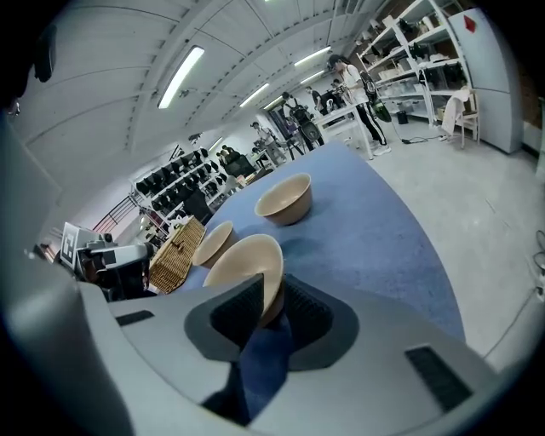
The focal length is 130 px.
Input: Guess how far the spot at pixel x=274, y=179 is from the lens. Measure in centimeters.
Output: About 51.5 centimeters.
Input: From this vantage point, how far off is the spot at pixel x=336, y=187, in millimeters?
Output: The camera is 229 millimeters from the spot at pixel x=336, y=187.
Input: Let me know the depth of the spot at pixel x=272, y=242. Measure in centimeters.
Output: Estimated at 14.1 centimeters.
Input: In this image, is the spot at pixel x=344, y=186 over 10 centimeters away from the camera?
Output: yes
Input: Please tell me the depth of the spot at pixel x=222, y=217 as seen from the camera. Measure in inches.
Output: Approximately 21.3 inches.
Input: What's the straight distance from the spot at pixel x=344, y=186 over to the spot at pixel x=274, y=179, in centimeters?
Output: 33.6 centimeters or so.
